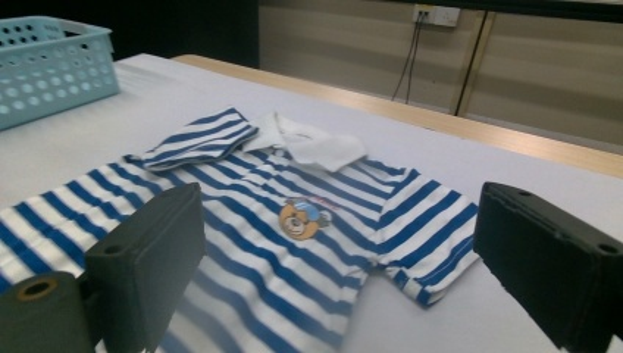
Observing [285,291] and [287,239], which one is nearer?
[285,291]

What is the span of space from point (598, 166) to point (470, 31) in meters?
1.07

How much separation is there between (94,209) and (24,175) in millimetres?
111

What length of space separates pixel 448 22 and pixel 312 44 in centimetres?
62.8

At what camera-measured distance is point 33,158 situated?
319 millimetres

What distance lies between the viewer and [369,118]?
398mm

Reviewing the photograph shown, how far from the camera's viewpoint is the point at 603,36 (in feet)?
3.42

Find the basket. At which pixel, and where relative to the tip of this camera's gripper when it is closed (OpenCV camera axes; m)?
(52, 66), offset (-0.320, -0.137, 0.269)

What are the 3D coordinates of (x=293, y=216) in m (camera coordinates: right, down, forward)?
(-0.013, 0.031, 0.243)

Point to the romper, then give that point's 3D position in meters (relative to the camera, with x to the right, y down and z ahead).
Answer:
(294,193), at (-0.014, 0.015, 0.273)

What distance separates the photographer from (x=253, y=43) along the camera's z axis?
1.36m

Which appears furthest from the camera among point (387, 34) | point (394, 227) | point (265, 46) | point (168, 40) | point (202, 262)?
point (265, 46)

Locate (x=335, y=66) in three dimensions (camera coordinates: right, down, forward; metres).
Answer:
(0.122, -0.531, 1.562)

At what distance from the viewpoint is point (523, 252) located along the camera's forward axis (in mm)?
78

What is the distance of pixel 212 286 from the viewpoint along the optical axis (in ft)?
0.65

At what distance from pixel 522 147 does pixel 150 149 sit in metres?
0.43

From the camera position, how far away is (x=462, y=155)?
0.33 metres

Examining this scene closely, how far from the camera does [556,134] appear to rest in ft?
4.15

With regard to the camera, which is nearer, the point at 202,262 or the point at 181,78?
the point at 202,262
